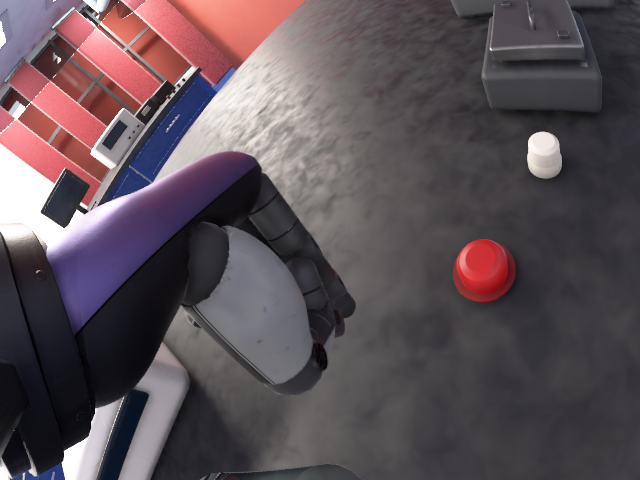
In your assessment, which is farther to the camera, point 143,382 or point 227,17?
point 227,17

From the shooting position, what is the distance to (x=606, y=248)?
0.705ft

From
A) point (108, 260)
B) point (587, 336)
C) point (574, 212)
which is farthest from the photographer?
point (574, 212)

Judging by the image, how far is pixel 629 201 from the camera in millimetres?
212

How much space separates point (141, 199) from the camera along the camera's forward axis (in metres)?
0.11

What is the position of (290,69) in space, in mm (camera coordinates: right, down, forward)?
(-100, -580, 941)

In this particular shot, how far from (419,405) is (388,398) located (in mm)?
34

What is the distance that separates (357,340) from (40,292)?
12.60 inches

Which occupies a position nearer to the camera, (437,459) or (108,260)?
(108,260)

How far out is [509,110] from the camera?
36.1 centimetres

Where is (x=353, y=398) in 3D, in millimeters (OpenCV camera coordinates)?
(36, 172, 304)

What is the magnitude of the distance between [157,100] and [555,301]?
3.78 m

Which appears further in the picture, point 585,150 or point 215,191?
point 585,150

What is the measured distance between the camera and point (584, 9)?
1.107ft

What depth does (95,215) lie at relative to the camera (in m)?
0.09

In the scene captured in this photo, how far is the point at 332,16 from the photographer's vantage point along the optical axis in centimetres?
107.0

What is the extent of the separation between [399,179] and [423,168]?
0.124 feet

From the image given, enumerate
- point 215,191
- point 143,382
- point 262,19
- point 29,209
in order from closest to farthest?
point 215,191 → point 143,382 → point 29,209 → point 262,19

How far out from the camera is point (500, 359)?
0.24 metres

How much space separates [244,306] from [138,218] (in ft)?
0.19

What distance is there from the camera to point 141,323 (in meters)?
0.09

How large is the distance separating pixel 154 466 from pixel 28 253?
0.56m

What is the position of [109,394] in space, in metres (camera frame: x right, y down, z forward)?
(-0.074, 0.054, 0.082)
